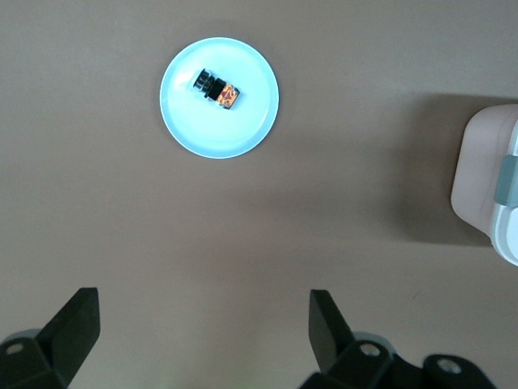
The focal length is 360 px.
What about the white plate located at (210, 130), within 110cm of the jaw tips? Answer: yes
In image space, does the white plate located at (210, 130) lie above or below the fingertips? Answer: above
